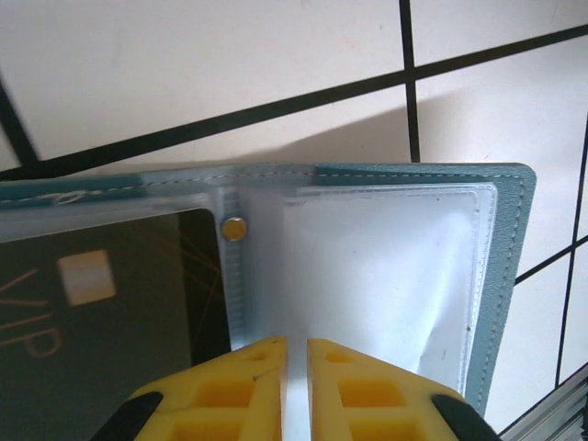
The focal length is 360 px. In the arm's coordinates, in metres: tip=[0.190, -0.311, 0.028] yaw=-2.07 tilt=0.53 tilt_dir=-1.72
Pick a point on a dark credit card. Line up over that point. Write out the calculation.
Dark credit card: at (110, 303)
Where the gripper would land: (284, 339)
Error right in the image ≈ -0.041 m
Error up in the image ≈ 0.021 m
Image right, in the arm's axes = (cos(yaw), sin(yaw)) = (cos(-2.07), sin(-2.07)) = (-0.479, -0.878)
Image up, in the arm's axes = (-sin(yaw), cos(yaw)) = (0.878, -0.479)
Move = error right × image right + error up × image up = -0.041 × (-0.479, -0.878) + 0.021 × (0.878, -0.479) = (0.038, 0.026) m
Goal = tip + move = (0.190, -0.311) + (0.038, 0.026) = (0.228, -0.285) m
Length of the move = √(0.038² + 0.026²) = 0.046 m
Already lined up (within 0.02 m)? 0.046 ≥ 0.02, so no
